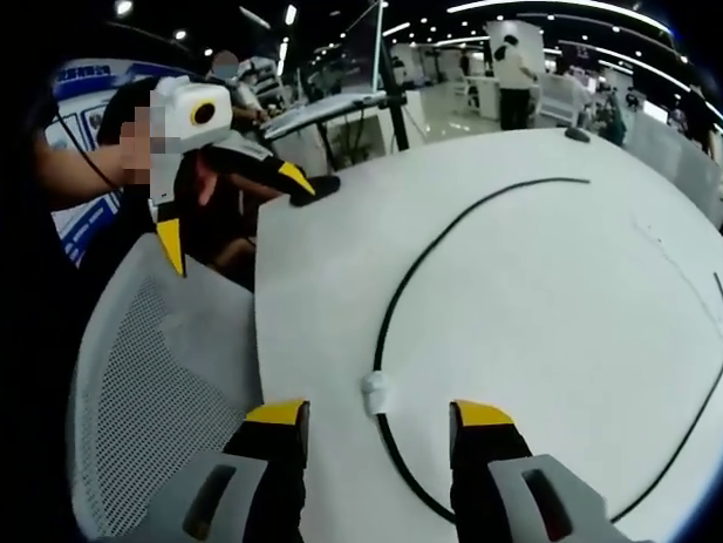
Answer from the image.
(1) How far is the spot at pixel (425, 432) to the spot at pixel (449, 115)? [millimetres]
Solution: 4489 millimeters
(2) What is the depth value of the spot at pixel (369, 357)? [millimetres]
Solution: 203 millimeters
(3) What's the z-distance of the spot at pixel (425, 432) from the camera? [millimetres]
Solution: 147 millimeters
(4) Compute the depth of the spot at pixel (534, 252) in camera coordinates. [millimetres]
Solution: 235 millimeters
